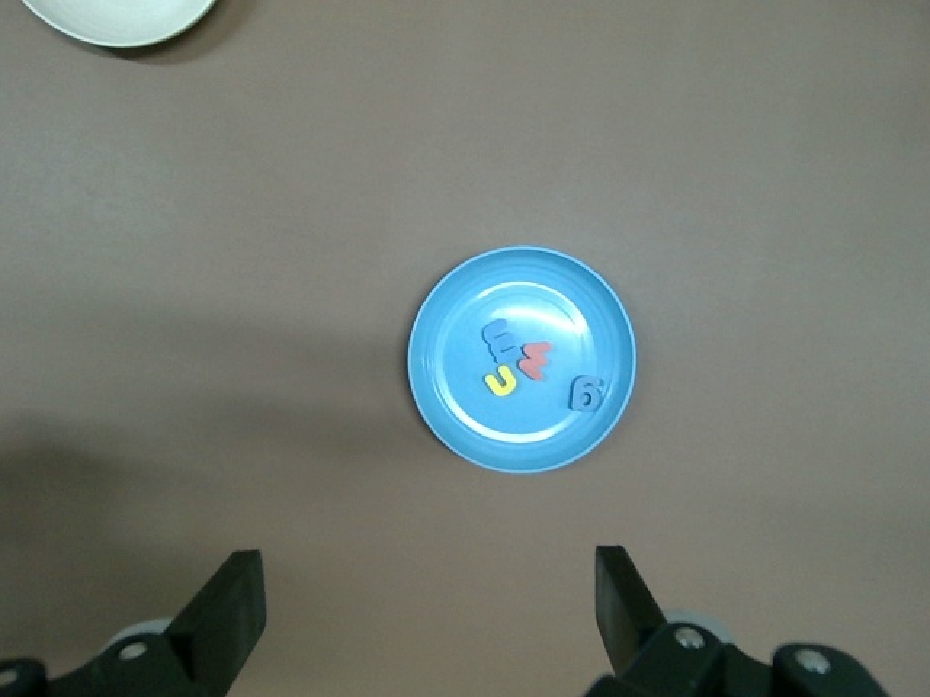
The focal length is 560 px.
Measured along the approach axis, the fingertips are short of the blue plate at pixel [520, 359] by 338 mm.
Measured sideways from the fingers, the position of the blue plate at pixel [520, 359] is 61 mm to the right.
